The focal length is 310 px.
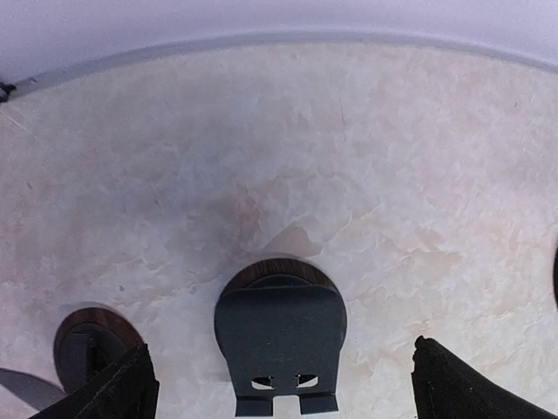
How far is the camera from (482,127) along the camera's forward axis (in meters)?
0.257

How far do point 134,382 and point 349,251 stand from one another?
0.579 ft

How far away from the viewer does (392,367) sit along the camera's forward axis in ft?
0.669

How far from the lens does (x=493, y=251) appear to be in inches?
8.96

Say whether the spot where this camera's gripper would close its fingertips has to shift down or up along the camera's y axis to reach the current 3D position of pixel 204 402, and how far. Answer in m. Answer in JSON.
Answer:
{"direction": "down", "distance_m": 0.092}

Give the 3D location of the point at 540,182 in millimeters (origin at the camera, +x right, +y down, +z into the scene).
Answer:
(281, -30, 247)

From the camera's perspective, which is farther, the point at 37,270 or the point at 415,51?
the point at 415,51

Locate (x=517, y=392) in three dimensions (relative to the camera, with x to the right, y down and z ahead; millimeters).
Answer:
(227, 174, 195)

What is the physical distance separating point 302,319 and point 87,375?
0.536 ft

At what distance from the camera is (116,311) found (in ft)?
0.679

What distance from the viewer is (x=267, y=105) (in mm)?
251

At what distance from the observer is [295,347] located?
165mm

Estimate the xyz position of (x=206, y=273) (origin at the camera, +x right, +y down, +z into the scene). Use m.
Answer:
(-0.054, 0.046, 0.217)

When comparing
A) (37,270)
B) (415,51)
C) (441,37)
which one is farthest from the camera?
(441,37)

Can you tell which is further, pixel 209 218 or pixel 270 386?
pixel 209 218

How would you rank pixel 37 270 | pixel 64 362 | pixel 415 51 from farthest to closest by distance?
pixel 415 51 → pixel 37 270 → pixel 64 362

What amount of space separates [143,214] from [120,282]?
0.057m

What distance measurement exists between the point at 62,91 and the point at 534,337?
540 millimetres

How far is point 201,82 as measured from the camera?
255 millimetres

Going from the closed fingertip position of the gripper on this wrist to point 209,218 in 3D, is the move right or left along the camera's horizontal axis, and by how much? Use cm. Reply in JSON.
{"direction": "left", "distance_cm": 5.4}

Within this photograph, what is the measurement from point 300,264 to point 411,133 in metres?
0.151

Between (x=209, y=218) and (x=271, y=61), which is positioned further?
(x=271, y=61)

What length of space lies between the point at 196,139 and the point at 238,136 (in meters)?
0.035

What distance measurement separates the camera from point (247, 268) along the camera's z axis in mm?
214

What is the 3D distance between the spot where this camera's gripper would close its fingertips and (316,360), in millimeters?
88

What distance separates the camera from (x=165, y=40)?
282 millimetres

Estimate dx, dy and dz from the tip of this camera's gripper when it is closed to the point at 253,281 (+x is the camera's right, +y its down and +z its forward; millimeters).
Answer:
(-19, -2, 111)
